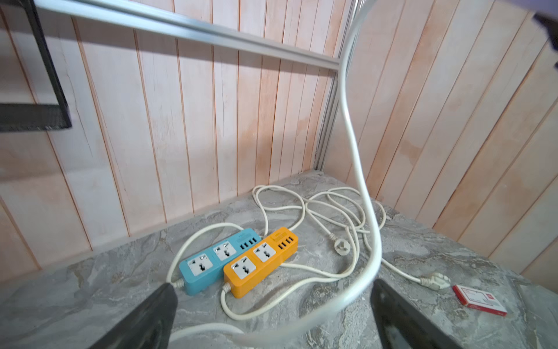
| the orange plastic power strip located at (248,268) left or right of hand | left |
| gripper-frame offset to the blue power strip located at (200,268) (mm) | 129 to the left, 199 down, 179 forward |
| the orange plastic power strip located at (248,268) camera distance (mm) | 348 |
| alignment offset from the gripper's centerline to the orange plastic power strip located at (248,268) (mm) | 44 to the left, 202 down |
